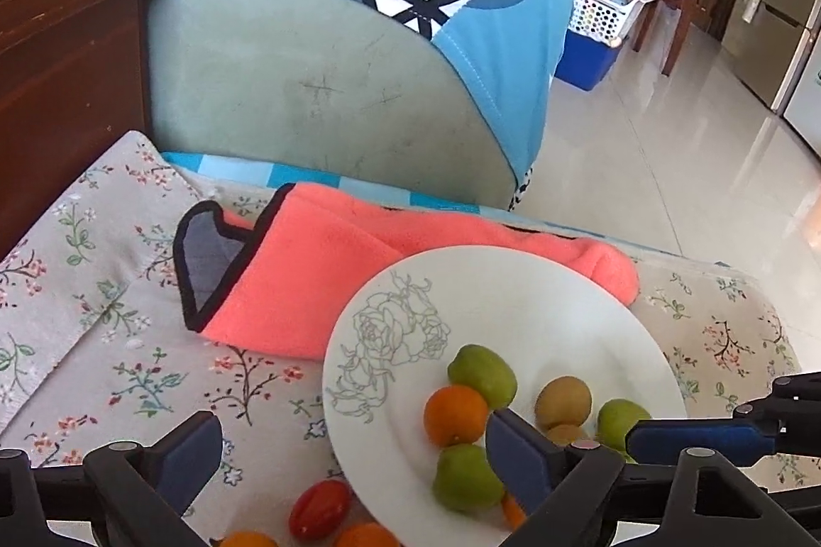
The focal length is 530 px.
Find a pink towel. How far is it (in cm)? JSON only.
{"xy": [274, 286], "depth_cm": 27.9}
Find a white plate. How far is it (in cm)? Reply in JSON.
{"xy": [546, 318], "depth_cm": 30.3}
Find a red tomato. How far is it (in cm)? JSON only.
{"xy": [321, 510], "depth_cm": 20.3}
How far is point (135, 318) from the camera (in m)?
0.285
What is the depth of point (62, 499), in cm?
8.0
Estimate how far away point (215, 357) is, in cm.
27.2
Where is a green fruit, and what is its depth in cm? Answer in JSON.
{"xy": [479, 366], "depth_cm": 24.4}
